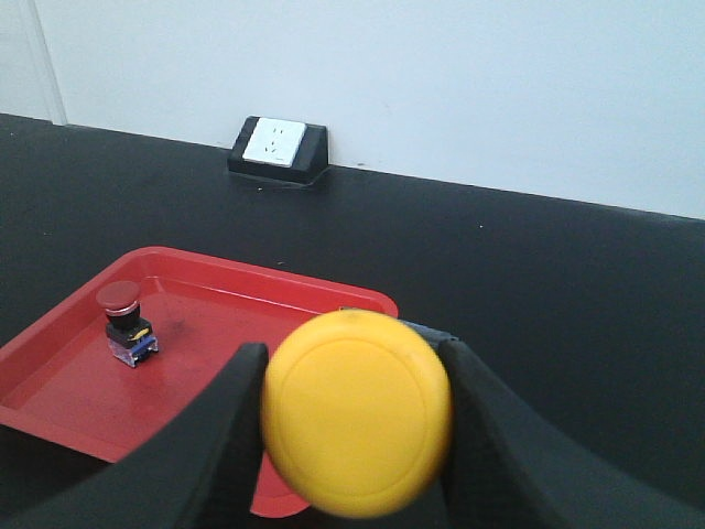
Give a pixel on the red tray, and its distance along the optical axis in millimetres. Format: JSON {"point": [243, 320], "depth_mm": 582}
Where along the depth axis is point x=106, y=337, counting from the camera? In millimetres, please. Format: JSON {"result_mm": 558}
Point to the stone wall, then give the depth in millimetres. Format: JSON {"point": null, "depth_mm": null}
